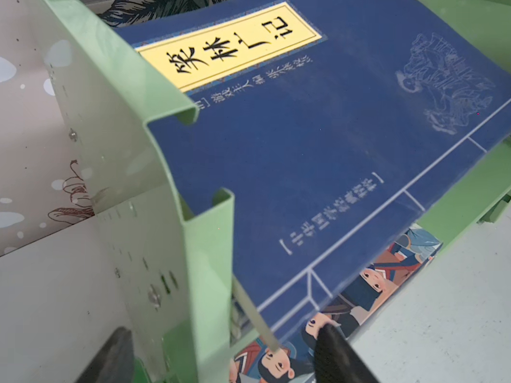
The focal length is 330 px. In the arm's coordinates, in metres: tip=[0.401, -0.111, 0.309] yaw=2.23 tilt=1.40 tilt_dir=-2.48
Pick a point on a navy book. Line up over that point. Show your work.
Navy book: pixel (354, 107)
Spot straight below the gripper: (219, 340)
Gap right in the picture ~ 0.061 m
Gap up in the picture ~ 0.080 m
Picture right, in the arm's axes = (cos(yaw), sin(yaw)) = (cos(2.23), sin(2.23)) = (-0.612, 0.790)
Picture up, in the arm's axes = (-sin(yaw), cos(yaw)) = (-0.790, -0.612)
Move = gap right * picture right + gap up * picture up = 0.061 * (-0.612, 0.790) + 0.080 * (-0.790, -0.612) = (-0.101, -0.001) m
Goal = tip + move = (0.401, -0.111) + (-0.101, -0.001) = (0.300, -0.112) m
Length of the move = sqrt((-0.101)**2 + (-0.001)**2) = 0.101 m
Lined up before moving (within 0.02 m)? 0.101 >= 0.02, so no
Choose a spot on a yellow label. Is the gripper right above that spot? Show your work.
Yellow label: pixel (196, 57)
Spot straight below the gripper: (219, 340)
Gap right in the picture ~ -0.009 m
Gap up in the picture ~ 0.099 m
Picture right, in the arm's axes = (cos(yaw), sin(yaw)) = (cos(2.23), sin(2.23)) = (-0.612, 0.790)
Picture up, in the arm's axes = (-sin(yaw), cos(yaw)) = (-0.790, -0.612)
Move = gap right * picture right + gap up * picture up = -0.009 * (-0.612, 0.790) + 0.099 * (-0.790, -0.612) = (-0.073, -0.068) m
Goal = tip + move = (0.401, -0.111) + (-0.073, -0.068) = (0.328, -0.179) m
Length of the move = sqrt((-0.073)**2 + (-0.068)**2) = 0.100 m
Lined up (within 0.02 m)? 0.100 >= 0.02, so no
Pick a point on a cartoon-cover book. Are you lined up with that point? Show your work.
Cartoon-cover book: pixel (270, 377)
Spot straight below the gripper: (219, 340)
Gap right in the picture ~ 0.029 m
Gap up in the picture ~ 0.044 m (measured in the arm's xy plane; from this camera angle, the point appears below the landing spot)
Picture right, in the arm's axes = (cos(yaw), sin(yaw)) = (cos(2.23), sin(2.23)) = (-0.612, 0.790)
Picture up, in the arm's axes = (-sin(yaw), cos(yaw)) = (-0.790, -0.612)
Move = gap right * picture right + gap up * picture up = 0.029 * (-0.612, 0.790) + 0.044 * (-0.790, -0.612) = (-0.053, -0.004) m
Goal = tip + move = (0.401, -0.111) + (-0.053, -0.004) = (0.348, -0.115) m
Length of the move = sqrt((-0.053)**2 + (-0.004)**2) = 0.053 m
Lined up (within 0.02 m)? 0.053 >= 0.02, so no
